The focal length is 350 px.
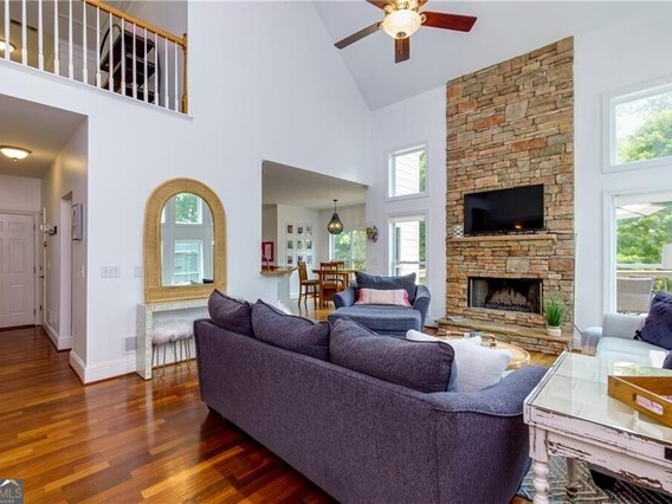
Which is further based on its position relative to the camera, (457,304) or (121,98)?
(457,304)

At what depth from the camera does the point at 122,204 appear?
11.4 feet

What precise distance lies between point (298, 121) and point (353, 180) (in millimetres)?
1464

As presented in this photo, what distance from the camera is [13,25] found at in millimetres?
5215

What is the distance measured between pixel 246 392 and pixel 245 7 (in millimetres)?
4866

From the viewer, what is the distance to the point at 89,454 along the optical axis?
208cm

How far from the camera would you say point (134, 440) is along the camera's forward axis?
224 cm

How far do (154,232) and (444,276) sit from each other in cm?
423

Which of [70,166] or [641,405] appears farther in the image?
[70,166]

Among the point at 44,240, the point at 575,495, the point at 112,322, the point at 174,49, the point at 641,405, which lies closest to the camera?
the point at 641,405

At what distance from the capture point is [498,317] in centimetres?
510

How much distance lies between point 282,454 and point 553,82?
5.36 metres

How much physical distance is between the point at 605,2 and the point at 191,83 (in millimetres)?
4879

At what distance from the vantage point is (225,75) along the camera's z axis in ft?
14.4

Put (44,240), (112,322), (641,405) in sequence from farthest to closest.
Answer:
(44,240), (112,322), (641,405)

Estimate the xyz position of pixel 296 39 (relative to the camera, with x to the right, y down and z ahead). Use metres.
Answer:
(-0.61, -3.26, 5.31)

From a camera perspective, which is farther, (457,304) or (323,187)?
(323,187)

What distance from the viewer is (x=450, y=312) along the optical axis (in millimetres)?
5526

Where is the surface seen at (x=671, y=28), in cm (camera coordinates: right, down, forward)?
(367, -245, 391)

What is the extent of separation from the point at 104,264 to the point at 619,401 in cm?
394

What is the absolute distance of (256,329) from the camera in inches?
83.9

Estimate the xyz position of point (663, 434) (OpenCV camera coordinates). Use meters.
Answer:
(0.95, 0.53, 1.04)

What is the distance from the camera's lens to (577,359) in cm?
189
